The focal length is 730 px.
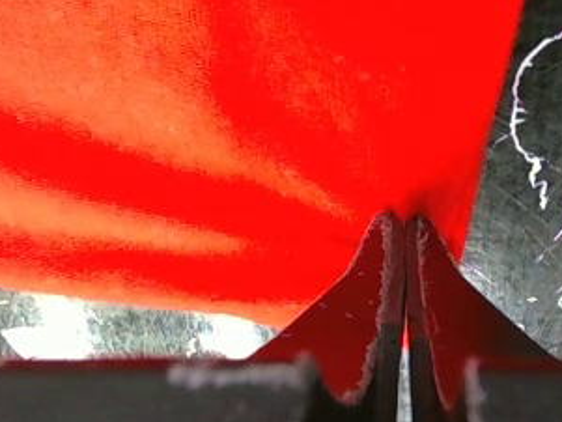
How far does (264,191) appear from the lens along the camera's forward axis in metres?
0.155

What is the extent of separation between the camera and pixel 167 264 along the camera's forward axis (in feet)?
0.556

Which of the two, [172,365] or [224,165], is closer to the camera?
[172,365]

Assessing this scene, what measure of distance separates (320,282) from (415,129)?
1.74 inches

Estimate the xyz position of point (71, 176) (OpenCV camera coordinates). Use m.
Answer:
(-0.043, -0.008, 0.162)

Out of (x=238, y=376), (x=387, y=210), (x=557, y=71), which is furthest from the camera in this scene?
(x=387, y=210)

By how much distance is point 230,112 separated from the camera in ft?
0.477

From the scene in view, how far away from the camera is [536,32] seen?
0.124m

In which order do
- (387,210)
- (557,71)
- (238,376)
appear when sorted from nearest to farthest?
(238,376), (557,71), (387,210)

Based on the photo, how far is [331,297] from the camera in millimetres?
104

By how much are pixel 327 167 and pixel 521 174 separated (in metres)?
0.039

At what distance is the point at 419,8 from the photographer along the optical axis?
12.5 centimetres

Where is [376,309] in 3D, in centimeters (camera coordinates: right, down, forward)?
(1.3, 1.3, 9.8)

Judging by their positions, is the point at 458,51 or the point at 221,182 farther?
the point at 221,182

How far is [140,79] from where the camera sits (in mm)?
145

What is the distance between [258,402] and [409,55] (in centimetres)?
10.5

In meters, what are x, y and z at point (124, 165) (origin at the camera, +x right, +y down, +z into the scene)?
(-0.032, -0.010, 0.158)

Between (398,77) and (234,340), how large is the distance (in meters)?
0.085

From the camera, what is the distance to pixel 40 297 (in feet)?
0.624

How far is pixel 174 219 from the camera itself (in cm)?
16.3

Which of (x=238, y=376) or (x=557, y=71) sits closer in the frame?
(x=238, y=376)

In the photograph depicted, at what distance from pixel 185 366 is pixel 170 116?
0.116m
